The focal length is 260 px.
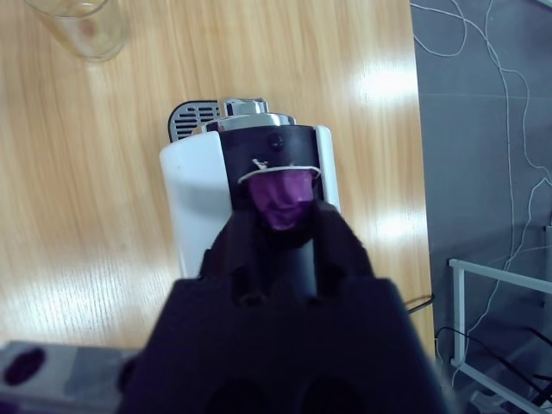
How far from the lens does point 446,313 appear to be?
5.330ft

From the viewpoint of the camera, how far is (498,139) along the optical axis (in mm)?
1708

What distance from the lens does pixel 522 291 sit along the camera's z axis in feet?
6.535

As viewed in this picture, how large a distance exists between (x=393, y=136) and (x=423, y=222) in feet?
0.543

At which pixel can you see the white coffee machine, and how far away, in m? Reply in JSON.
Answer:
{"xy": [194, 208], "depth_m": 0.125}

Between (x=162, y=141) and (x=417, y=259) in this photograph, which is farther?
(x=417, y=259)

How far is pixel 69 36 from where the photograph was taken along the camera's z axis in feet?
0.681

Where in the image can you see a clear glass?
[78,27]

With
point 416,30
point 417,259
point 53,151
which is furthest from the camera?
point 416,30

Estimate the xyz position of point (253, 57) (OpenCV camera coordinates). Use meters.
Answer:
(-0.038, -0.206, 0.325)

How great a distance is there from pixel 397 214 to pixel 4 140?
0.514 meters

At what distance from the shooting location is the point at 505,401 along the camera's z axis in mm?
1788

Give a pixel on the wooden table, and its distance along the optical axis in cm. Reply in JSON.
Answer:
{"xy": [85, 190], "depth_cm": 26.9}

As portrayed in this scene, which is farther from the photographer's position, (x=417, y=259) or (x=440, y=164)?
(x=440, y=164)

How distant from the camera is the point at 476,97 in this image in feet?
5.222

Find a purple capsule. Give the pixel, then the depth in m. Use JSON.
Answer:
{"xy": [283, 195], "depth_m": 0.112}

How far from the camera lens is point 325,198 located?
13.9cm

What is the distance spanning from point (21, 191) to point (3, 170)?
0.025m

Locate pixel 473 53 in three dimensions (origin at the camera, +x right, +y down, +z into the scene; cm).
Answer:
(118.4, -103.2, 155.4)

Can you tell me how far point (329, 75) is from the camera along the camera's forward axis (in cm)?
36.9

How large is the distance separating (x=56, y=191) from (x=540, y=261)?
2984 mm
